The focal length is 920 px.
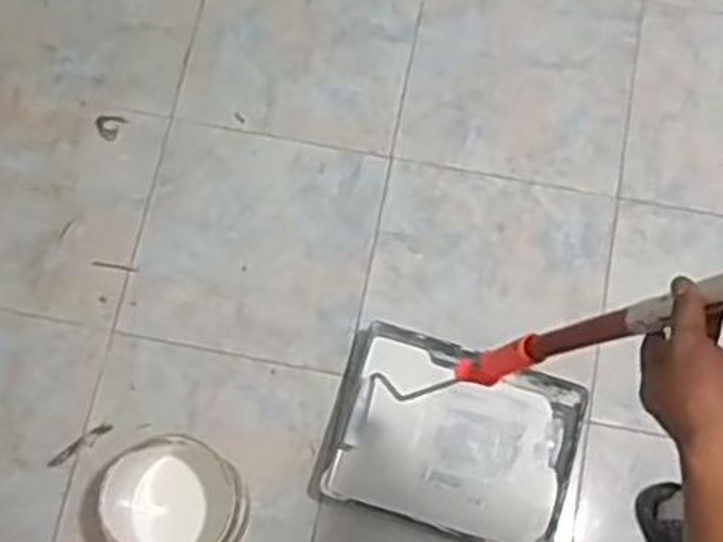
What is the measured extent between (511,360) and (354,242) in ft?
2.193

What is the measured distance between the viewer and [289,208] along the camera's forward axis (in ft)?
5.049

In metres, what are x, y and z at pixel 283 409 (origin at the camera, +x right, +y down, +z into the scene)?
(-0.122, 0.217, 1.434)

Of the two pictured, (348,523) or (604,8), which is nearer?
(348,523)

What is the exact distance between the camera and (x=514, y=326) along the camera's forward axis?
4.879 ft

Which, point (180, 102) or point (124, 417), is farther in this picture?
point (180, 102)

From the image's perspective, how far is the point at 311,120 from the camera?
160.1 centimetres

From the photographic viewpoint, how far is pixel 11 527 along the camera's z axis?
4.551 feet

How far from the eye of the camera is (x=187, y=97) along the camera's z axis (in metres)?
1.610

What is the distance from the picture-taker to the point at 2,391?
56.85 inches

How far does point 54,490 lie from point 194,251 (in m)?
0.435

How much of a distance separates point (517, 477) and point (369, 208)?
1.638 feet

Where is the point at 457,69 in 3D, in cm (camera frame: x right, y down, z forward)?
(16.9, -35.1, 162.4)

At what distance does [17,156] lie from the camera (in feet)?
5.217

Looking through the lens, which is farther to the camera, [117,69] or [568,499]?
[117,69]

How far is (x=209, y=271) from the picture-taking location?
1.518 metres

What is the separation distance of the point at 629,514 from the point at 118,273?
891mm

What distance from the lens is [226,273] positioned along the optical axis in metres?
1.514

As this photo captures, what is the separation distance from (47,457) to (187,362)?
25.7cm

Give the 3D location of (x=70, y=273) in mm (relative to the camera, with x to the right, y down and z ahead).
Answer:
(-472, 6, 1510)

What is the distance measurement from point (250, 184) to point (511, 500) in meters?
0.668
